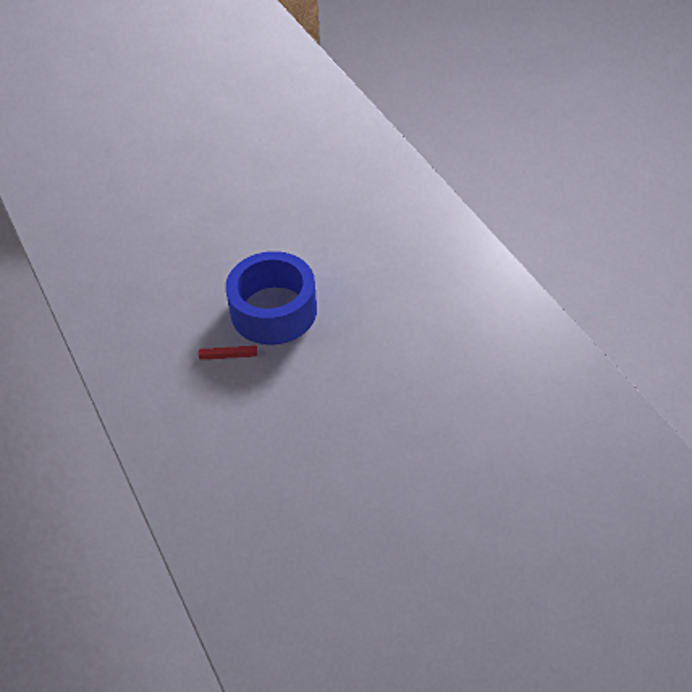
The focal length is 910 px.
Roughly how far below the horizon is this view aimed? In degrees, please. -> 51
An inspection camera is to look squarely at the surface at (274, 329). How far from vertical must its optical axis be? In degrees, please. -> 90
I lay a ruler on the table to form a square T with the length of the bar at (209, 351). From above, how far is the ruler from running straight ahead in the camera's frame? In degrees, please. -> 3
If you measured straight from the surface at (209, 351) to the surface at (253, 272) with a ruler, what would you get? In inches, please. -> 4.4
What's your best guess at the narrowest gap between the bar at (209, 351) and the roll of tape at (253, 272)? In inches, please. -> 0.4
